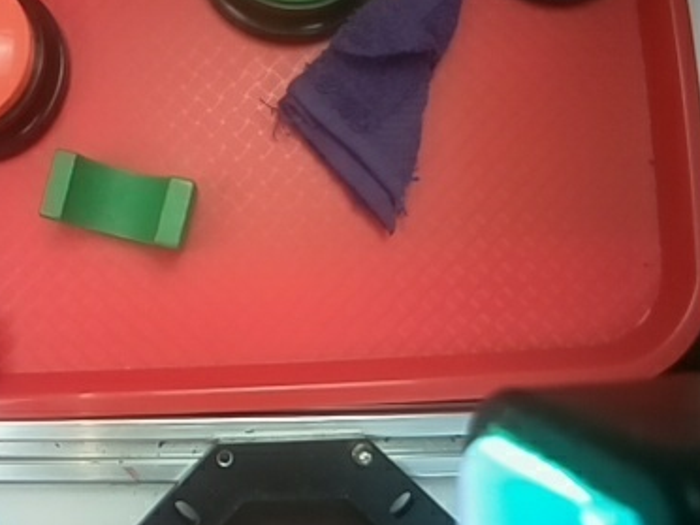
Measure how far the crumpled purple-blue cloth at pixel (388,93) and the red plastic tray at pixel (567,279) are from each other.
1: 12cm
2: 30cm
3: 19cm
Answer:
1: 12cm
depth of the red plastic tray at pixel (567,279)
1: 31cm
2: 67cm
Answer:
1: 31cm
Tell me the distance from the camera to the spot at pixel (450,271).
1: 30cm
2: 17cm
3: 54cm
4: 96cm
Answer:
1: 30cm
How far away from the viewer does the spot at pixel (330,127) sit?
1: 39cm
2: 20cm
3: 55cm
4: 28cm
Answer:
4: 28cm
